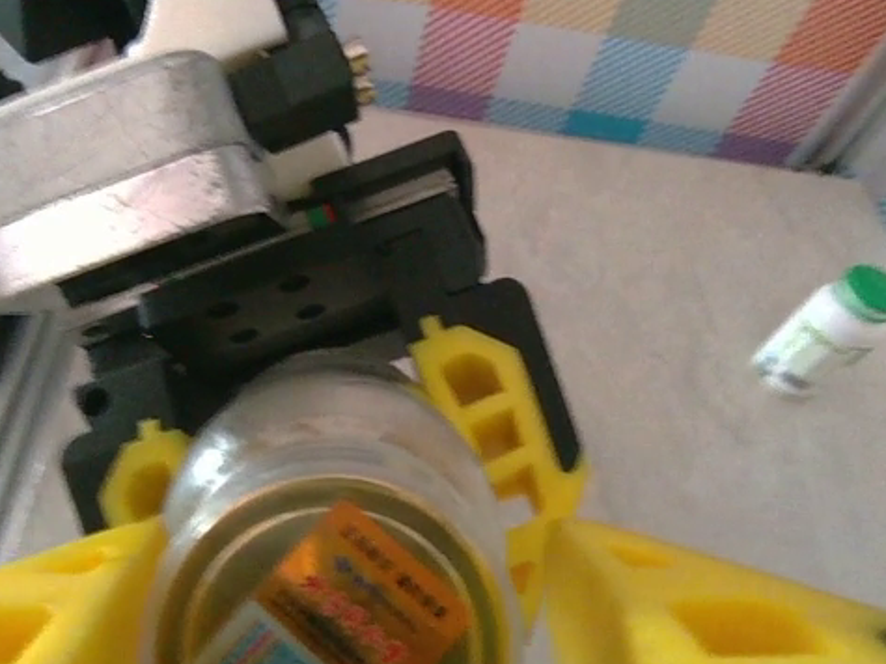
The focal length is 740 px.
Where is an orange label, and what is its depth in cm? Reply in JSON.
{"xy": [359, 601], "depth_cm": 7.4}
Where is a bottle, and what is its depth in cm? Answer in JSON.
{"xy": [847, 314], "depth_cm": 48.1}
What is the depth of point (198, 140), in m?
0.091
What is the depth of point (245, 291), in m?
0.150
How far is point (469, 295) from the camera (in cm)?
14.3
